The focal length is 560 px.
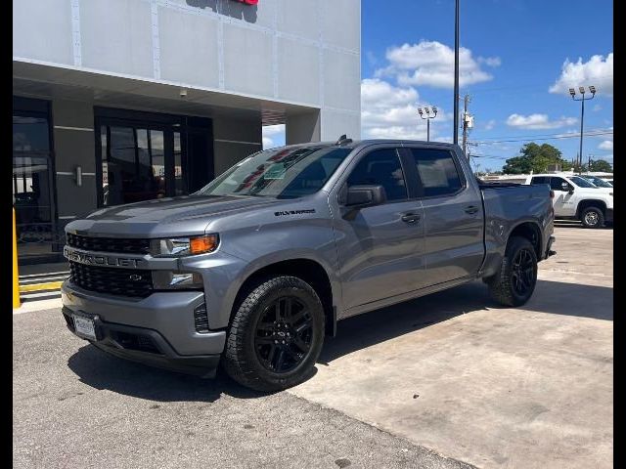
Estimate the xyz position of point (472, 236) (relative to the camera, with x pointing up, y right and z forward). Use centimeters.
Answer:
(-3, 170, 591)

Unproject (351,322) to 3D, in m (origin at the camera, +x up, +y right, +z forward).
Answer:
(-1.00, 0.44, 6.28)

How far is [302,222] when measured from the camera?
430 centimetres

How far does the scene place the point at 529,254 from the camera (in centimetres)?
675

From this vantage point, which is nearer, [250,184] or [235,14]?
[250,184]

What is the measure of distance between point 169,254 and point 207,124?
11.4 metres

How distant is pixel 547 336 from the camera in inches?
214

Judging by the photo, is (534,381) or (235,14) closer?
(534,381)

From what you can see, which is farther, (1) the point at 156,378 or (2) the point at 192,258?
(1) the point at 156,378

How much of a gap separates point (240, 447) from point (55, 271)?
8552 mm

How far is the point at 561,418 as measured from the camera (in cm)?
363

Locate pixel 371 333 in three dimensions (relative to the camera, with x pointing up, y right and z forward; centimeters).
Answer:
(-103, 60, 577)

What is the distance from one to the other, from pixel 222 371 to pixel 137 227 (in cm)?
157

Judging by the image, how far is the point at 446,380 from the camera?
14.3 feet

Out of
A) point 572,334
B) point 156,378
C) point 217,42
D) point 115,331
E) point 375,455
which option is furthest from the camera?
point 217,42

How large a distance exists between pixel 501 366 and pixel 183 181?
447 inches

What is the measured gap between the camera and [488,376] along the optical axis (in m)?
4.40

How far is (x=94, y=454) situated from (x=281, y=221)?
1.96m

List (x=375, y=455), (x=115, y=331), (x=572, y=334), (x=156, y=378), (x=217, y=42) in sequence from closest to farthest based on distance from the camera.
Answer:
(x=375, y=455) → (x=115, y=331) → (x=156, y=378) → (x=572, y=334) → (x=217, y=42)

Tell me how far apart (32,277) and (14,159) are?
296 centimetres

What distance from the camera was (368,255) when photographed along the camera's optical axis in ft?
15.5

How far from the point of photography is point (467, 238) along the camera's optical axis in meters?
5.84

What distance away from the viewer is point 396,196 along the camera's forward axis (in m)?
5.18
